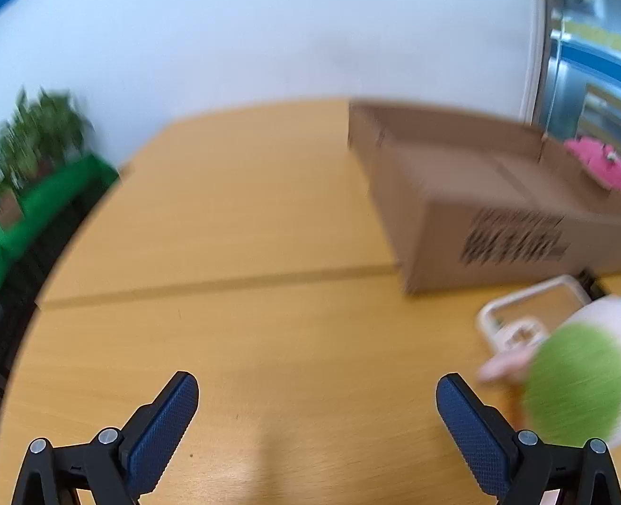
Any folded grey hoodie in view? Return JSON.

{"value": false}

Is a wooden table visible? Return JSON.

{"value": true}

